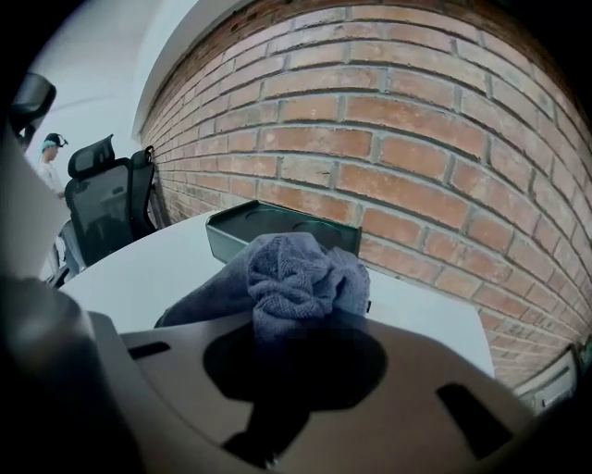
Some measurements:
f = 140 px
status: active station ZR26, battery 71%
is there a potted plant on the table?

No, there's no potted plant on the table.

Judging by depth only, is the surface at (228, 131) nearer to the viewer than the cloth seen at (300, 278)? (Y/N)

N

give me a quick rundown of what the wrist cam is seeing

A bunched-up blue-grey cloth is right in front of the gripper on a white table, with a dark green tray behind it, a brick wall, and an office chair and a person in a cap off to the left.

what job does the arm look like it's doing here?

Picking up or handling a cloth

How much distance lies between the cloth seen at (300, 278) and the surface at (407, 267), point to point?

roughly 25.4 cm

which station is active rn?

Station ZR26

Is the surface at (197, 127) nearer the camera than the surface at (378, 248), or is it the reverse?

the surface at (378, 248)

